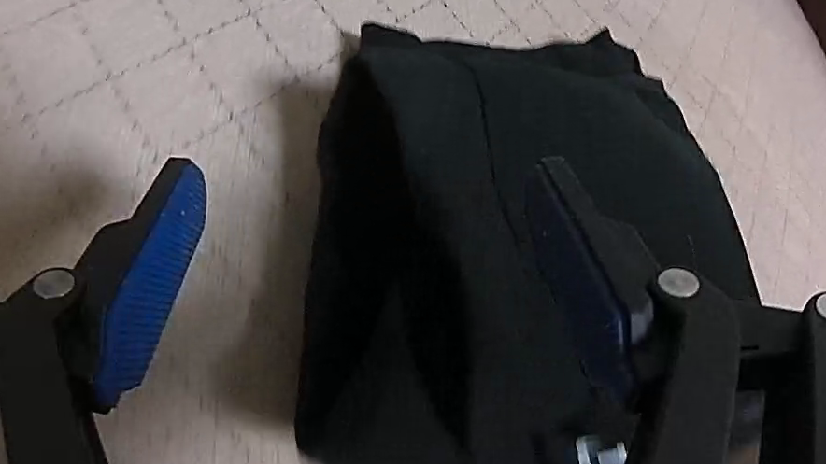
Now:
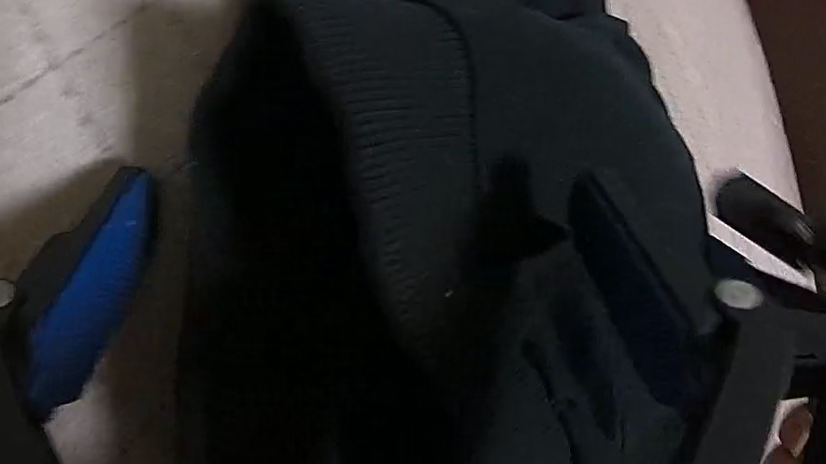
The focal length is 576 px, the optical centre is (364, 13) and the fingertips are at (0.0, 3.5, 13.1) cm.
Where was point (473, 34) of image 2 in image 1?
[485, 77]
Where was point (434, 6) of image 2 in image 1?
[460, 60]
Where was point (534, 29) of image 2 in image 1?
[543, 76]
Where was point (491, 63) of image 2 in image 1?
[505, 94]
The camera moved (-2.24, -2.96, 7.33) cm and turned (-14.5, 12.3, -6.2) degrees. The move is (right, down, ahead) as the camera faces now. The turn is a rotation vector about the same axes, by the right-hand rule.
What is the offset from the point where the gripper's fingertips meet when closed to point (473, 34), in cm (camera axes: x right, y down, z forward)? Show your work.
Same point in image 1: (485, 77)
Lens distortion: small
With the camera's turn undone = (485, 77) rotated by (14.5, -12.3, 6.2) degrees = (360, -64)
Parallax in x = 360 − 473 = -113 px
Pixels from centre = 360 − 364 = -4 px
Depth = (focal length × move right − pixels from centre × move ahead) ÷ parallax = (576 × (-2.24) − (-4) × 7.33) ÷ (-113) = (-1290.24 − (-29.32)) ÷ (-113) = -1260.92 ÷ (-113) = 11.2 cm
Right of the camera = (x − centre x) × depth ÷ focal length = (473 − 364) × 11.2 ÷ 576 = 2.1 cm
Down from the camera = (y − centre y) × depth ÷ focal length = (34 − 13) × 11.2 ÷ 576 = 0.4 cm
Offset = (right, down, depth) − fingertips = (2.1, 0.4, 11.2) − (0.0, 3.5, 13.1) = (2.1, -3.1, -1.9) cm
Between the fingers? no
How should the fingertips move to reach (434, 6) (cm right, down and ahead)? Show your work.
Same point in image 1: (460, 60)
Lens distortion: small
With the camera's turn undone = (460, 60) rotated by (14.5, -12.3, 6.2) degrees = (338, -83)
Parallax in x = 338 − 434 = -96 px
Pixels from centre = 338 − 364 = -26 px
Depth = (focal length × move right − pixels from centre × move ahead) ÷ parallax = (576 × (-2.24) − (-26) × 7.33) ÷ (-96) = (-1290.24 − (-190.58)) ÷ (-96) = -1099.66 ÷ (-96) = 11.5 cm
Right of the camera = (x − centre x) × depth ÷ focal length = (434 − 364) × 11.5 ÷ 576 = 1.4 cm
Down from the camera = (y − centre y) × depth ÷ focal length = (6 − 13) × 11.5 ÷ 576 = -0.1 cm
Offset = (right, down, depth) − fingertips = (1.4, -0.1, 11.5) − (0.0, 3.5, 13.1) = (1.4, -3.6, -1.6) cm
Between the fingers? no
